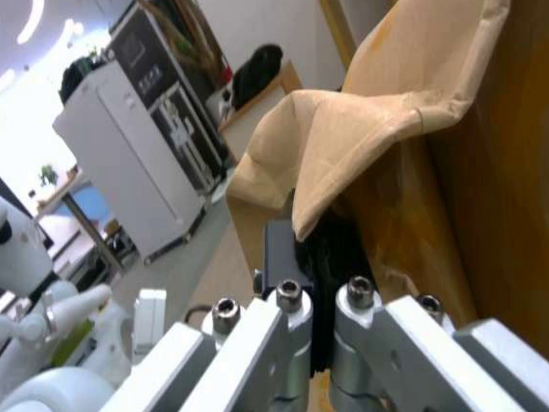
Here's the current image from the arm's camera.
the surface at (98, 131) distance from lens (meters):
2.05
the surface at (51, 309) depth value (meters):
1.23
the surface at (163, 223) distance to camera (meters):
2.26
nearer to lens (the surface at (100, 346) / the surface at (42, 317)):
surface at (42, 317)
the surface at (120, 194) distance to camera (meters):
2.23
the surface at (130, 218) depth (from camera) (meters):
2.30
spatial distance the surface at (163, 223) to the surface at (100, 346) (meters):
0.93
